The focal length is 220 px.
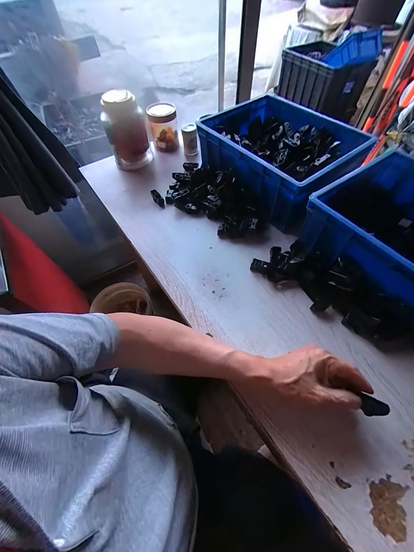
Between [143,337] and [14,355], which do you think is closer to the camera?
[14,355]

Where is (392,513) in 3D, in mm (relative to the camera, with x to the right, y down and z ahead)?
(226, 289, 273)

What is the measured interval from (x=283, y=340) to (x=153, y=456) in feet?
0.860

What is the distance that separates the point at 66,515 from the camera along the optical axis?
17.8 cm

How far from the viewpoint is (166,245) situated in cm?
52.1

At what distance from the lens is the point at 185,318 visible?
42.6cm

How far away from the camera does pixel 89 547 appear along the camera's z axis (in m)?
0.179

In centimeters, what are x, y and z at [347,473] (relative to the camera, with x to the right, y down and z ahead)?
(18.5, 26.0, 29.6)

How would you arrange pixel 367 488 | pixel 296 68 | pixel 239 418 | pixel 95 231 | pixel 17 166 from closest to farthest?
pixel 367 488 → pixel 17 166 → pixel 239 418 → pixel 95 231 → pixel 296 68

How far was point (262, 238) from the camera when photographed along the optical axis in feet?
1.662

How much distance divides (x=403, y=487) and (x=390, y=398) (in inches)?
4.06

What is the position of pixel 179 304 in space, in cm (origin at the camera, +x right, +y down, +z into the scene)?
(-5.4, 5.6, 43.6)

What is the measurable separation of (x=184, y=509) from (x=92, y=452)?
0.162 m

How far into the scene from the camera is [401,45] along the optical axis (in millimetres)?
1186

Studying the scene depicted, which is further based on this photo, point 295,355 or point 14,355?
point 295,355

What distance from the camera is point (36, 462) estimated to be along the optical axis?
0.586 feet

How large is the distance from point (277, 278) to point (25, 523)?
1.420ft

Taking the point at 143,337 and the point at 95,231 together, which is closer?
the point at 143,337

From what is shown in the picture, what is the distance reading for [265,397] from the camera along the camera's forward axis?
0.337 m

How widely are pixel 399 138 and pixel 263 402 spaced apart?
1739mm

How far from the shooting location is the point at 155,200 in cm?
59.1

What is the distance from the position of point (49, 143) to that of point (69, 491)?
28.87 inches

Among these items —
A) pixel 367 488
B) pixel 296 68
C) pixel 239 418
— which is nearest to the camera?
pixel 367 488
